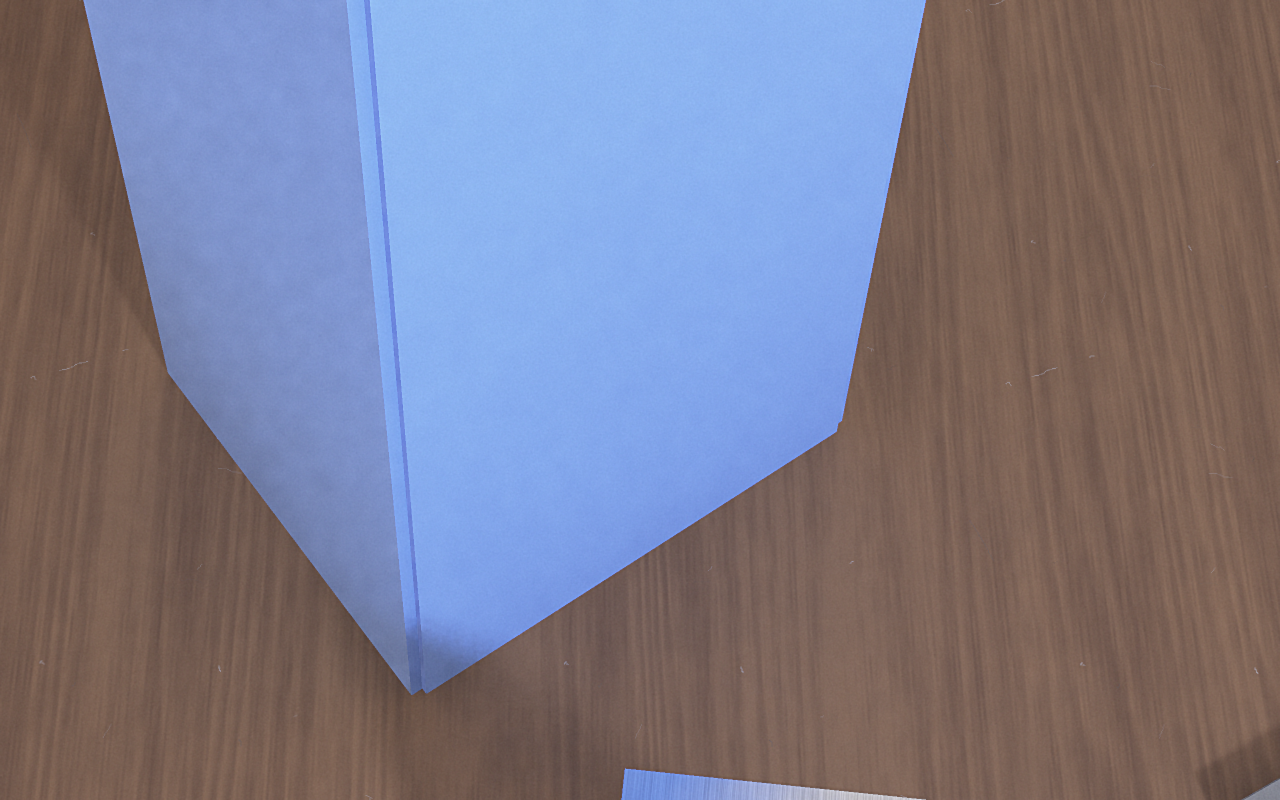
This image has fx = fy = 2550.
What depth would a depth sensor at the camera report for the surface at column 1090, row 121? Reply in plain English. I'd say 1.42 metres.
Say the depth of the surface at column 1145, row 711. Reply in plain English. Close to 1.23 metres.
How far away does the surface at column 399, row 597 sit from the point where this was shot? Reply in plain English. 1.14 metres from the camera.
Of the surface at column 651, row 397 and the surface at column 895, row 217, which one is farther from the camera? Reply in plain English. The surface at column 895, row 217 lies farther out.
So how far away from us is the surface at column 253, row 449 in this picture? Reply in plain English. The surface at column 253, row 449 sits about 1.23 metres away.
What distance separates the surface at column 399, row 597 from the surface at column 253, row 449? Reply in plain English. Roughly 0.14 metres.
